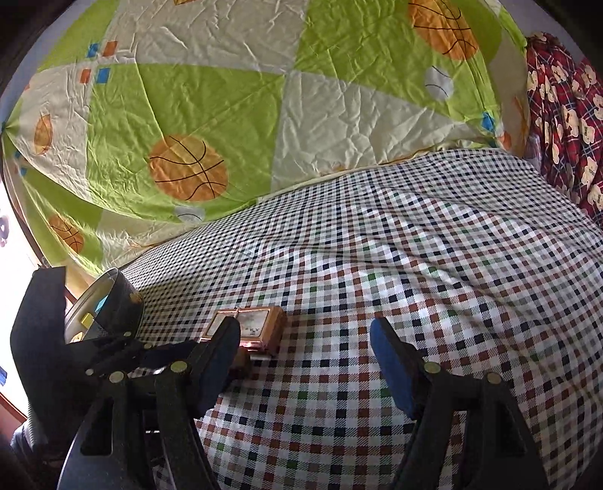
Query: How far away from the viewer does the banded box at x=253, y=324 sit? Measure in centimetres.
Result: 17.8 centimetres
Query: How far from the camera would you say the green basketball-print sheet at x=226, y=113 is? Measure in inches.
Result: 12.3 inches
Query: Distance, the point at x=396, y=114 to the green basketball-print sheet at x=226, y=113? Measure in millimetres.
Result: 282 millimetres
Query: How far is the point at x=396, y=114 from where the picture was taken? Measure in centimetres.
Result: 30.9 centimetres
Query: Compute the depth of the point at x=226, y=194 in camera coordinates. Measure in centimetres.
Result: 41.5 centimetres
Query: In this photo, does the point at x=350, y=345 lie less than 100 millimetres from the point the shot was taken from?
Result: no
